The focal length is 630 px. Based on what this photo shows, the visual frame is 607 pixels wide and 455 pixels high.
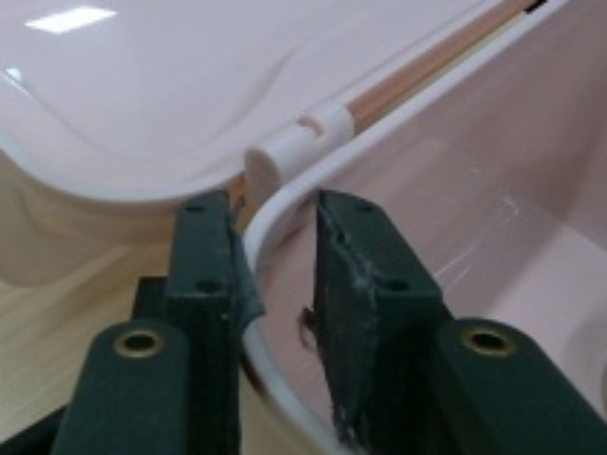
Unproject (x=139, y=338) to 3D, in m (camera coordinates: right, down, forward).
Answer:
(-0.018, 0.012, 0.068)

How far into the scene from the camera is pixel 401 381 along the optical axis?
7.8 centimetres

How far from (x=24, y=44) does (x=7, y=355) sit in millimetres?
102

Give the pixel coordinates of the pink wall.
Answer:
[268, 272]

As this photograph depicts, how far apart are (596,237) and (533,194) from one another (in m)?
0.033

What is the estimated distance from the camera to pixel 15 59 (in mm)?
175

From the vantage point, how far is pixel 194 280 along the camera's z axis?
0.076 m

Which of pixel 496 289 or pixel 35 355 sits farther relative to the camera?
pixel 496 289

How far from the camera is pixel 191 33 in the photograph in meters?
0.200

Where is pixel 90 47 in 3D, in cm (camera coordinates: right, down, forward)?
(-6.7, -5.6, 18.6)

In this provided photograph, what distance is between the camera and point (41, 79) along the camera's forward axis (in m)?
0.171

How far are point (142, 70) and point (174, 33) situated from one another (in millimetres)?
25

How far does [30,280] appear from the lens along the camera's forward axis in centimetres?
21.6

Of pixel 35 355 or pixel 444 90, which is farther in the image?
pixel 35 355

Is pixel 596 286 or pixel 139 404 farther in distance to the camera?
pixel 596 286

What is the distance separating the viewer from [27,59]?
17.6cm

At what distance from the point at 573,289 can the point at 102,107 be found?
20.3 centimetres

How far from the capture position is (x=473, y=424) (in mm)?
62
